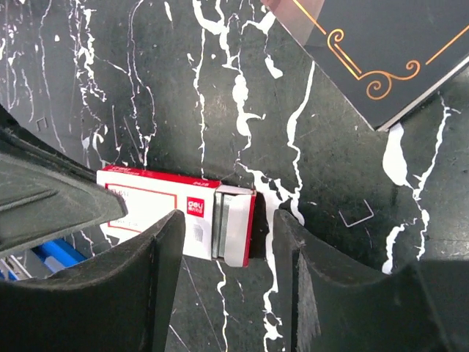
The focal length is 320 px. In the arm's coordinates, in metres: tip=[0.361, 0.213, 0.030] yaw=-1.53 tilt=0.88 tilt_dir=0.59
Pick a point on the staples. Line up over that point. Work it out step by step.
Staples: at (220, 232)
Going straight down, the gripper lands at: (232, 214)
Offset right in the image ≈ -0.006 m
Offset up in the image ≈ -0.010 m
Image right, in the arm's axes = (cos(yaw), sin(yaw)) = (cos(-1.53), sin(-1.53)) = (0.041, -0.999)
Image up, in the arm's axes = (-sin(yaw), cos(yaw)) = (0.999, 0.041)
Move = offset right × image right + offset up × image up = -0.006 × (0.041, -0.999) + (-0.010) × (0.999, 0.041) = (-0.010, 0.006) m
Goal = tip + move = (0.361, 0.213) + (-0.010, 0.006) = (0.351, 0.219) m
Distance to move = √((-0.010)² + 0.006²) = 0.012 m
Lined up before moving (within 0.02 m)? 0.012 < 0.02, so yes
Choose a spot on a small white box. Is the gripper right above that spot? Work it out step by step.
Small white box: at (153, 204)
Going straight down, the gripper lands at: (232, 214)
Offset right in the image ≈ -0.042 m
Offset up in the image ≈ 0.003 m
Image right, in the arm's axes = (cos(yaw), sin(yaw)) = (cos(-1.53), sin(-1.53)) = (0.041, -0.999)
Image up, in the arm's axes = (-sin(yaw), cos(yaw)) = (0.999, 0.041)
Move = offset right × image right + offset up × image up = -0.042 × (0.041, -0.999) + 0.003 × (0.999, 0.041) = (0.001, 0.042) m
Goal = tip + move = (0.361, 0.213) + (0.001, 0.042) = (0.362, 0.255) m
Distance to move = √(0.001² + 0.042²) = 0.042 m
Lined up (within 0.02 m)? 0.042 ≥ 0.02, so no
